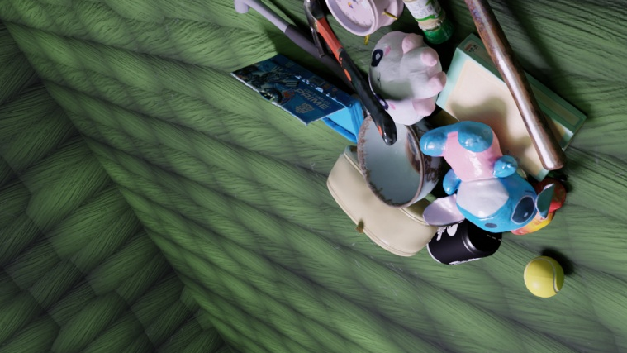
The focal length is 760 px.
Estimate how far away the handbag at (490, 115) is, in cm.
117.1
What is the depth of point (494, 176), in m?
1.038
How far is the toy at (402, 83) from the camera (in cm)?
108.5
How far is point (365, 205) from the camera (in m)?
1.288
